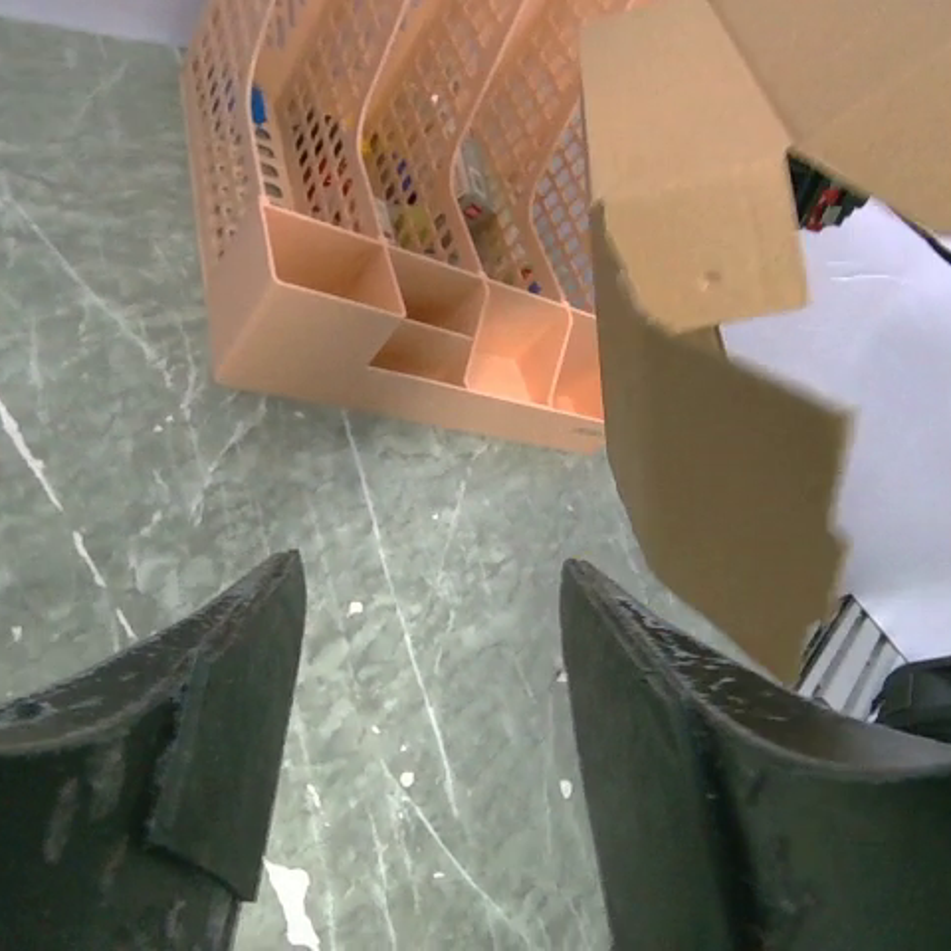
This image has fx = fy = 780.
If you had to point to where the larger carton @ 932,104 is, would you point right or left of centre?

right

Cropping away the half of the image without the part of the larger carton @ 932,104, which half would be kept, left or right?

right

